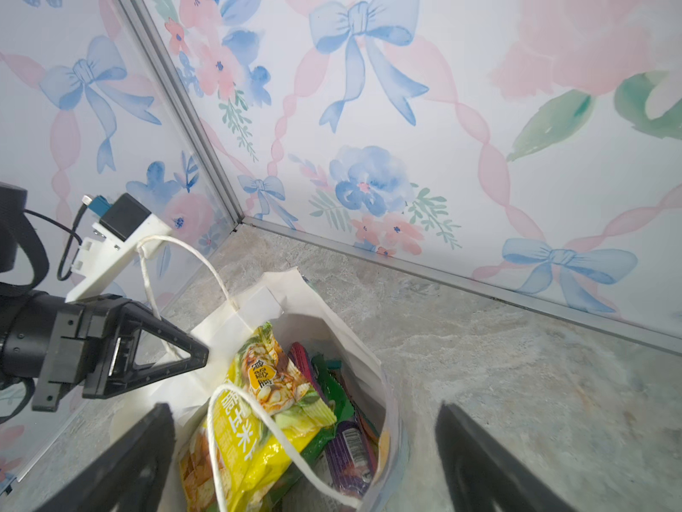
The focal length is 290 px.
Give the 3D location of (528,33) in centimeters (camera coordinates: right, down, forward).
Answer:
(18.3, -20.7, 31.1)

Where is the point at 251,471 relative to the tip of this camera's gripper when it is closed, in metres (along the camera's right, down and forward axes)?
(-0.042, 0.073, 0.077)

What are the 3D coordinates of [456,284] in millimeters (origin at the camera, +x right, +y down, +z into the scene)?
(203, 48, 544)

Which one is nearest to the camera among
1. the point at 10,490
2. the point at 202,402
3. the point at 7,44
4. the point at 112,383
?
the point at 112,383

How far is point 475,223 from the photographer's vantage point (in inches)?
19.01

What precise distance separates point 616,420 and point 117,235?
0.58 meters

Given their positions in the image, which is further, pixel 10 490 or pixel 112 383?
pixel 10 490

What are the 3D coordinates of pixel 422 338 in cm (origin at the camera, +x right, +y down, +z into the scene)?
(12.8, 12.5, 48.3)

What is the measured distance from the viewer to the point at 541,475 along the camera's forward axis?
0.36m

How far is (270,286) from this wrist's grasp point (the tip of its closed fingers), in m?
0.18

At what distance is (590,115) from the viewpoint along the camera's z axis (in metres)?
0.34

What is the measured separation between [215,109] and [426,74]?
41.4 cm

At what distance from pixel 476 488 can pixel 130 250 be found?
0.827 ft

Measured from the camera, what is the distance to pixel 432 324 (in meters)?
0.49

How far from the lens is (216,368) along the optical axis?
254mm

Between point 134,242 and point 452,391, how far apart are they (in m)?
0.43

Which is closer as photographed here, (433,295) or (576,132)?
(576,132)

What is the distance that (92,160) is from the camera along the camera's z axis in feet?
1.52

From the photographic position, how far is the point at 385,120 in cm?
43.1

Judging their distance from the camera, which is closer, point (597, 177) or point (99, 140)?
point (597, 177)

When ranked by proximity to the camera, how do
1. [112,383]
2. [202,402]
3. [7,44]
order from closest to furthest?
[112,383]
[202,402]
[7,44]

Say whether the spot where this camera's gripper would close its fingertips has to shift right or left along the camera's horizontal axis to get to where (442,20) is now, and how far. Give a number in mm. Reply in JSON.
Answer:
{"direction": "right", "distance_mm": 121}

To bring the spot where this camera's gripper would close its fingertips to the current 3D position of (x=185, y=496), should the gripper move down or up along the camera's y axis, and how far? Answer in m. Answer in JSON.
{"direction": "down", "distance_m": 0.136}

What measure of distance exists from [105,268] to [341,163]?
39.8 cm

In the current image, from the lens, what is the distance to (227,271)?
639 millimetres

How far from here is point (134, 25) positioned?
465mm

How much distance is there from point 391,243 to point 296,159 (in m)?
0.25
